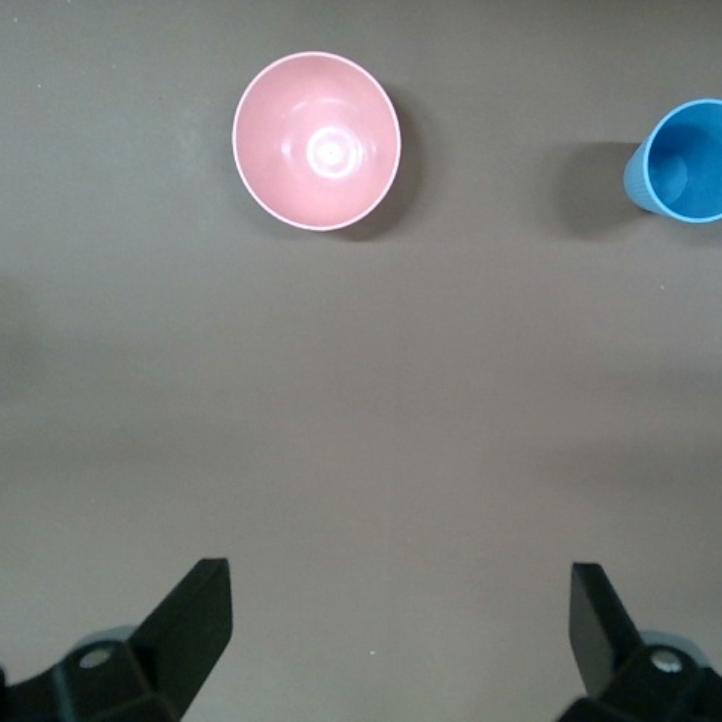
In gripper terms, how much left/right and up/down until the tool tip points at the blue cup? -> right: 223 millimetres and up: 189 millimetres
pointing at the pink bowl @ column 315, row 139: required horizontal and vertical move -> left: 97 millimetres and up: 212 millimetres
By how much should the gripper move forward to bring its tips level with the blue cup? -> 336 millimetres
